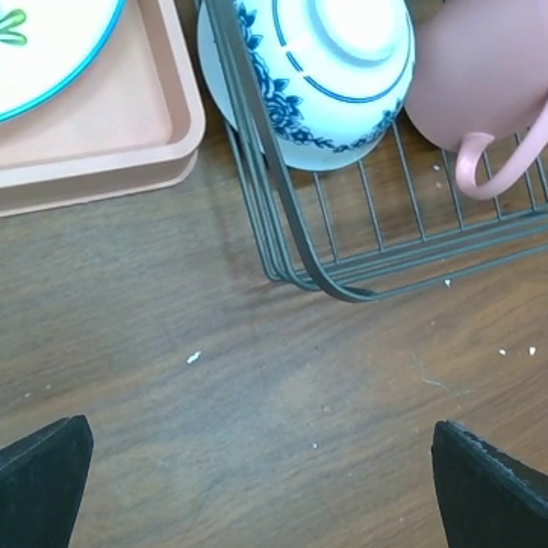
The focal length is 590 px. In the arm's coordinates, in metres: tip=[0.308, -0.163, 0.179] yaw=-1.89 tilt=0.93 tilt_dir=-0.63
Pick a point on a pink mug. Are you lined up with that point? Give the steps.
Pink mug: at (521, 40)
Going straight down, the gripper lands at: (145, 388)
Gap right in the image ~ 0.149 m
Gap up in the image ~ 0.161 m
Image right, in the arm's axes = (cos(yaw), sin(yaw)) = (cos(-1.89), sin(-1.89)) = (-0.314, -0.949)
Image up, in the arm's axes = (-sin(yaw), cos(yaw)) = (0.949, -0.314)
Move = gap right * image right + gap up * image up = 0.149 * (-0.314, -0.949) + 0.161 * (0.949, -0.314) = (0.106, -0.192) m
Target = tip + move = (0.308, -0.163) + (0.106, -0.192) = (0.414, -0.355) m
Length of the move = sqrt(0.106**2 + (-0.192)**2) = 0.219 m
Lined up (within 0.02 m)? 0.219 >= 0.02, so no
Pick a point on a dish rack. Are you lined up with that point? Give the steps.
Dish rack: at (374, 229)
Going straight down, the gripper lands at: (145, 388)
Gap right in the image ~ 0.130 m
Gap up in the image ~ 0.090 m
Image right, in the arm's axes = (cos(yaw), sin(yaw)) = (cos(-1.89), sin(-1.89)) = (-0.314, -0.949)
Image up, in the arm's axes = (-sin(yaw), cos(yaw)) = (0.949, -0.314)
Move = gap right * image right + gap up * image up = 0.130 * (-0.314, -0.949) + 0.090 * (0.949, -0.314) = (0.045, -0.152) m
Target = tip + move = (0.308, -0.163) + (0.045, -0.152) = (0.353, -0.315) m
Length of the move = sqrt(0.045**2 + (-0.152)**2) = 0.159 m
Lined up (within 0.02 m)? 0.159 >= 0.02, so no
